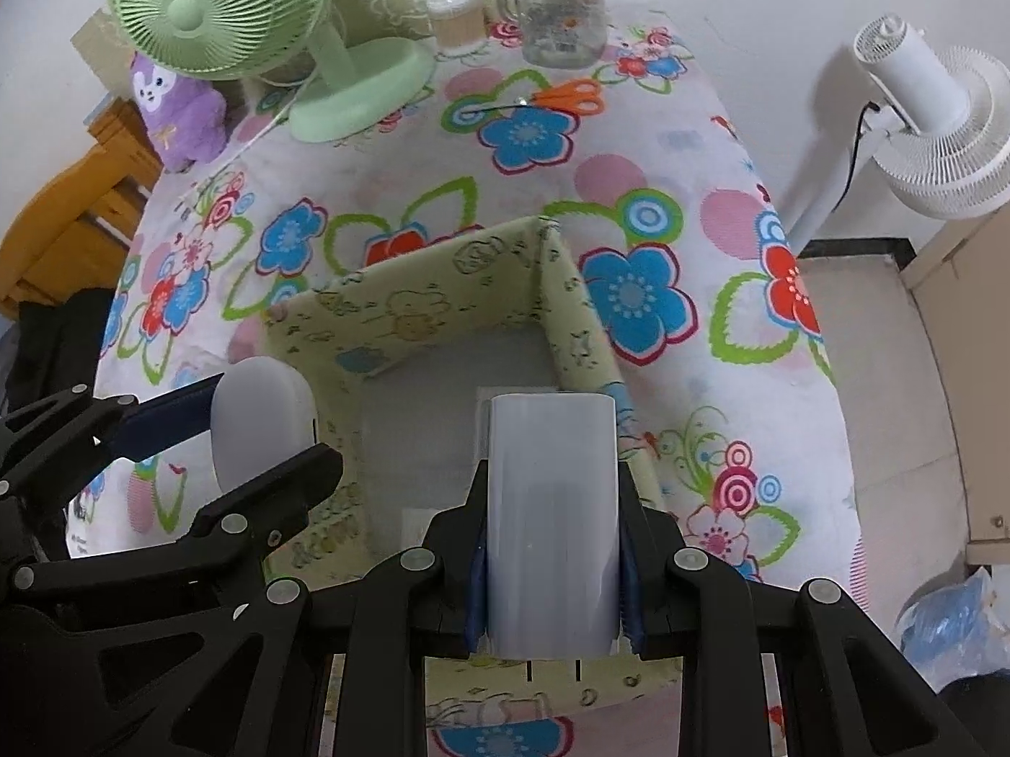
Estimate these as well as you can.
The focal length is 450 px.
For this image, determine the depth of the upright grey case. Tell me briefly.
In camera coordinates, the upright grey case has a depth of 0.083m.

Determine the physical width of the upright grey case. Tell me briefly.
To grasp the upright grey case, the gripper must open about 0.027m.

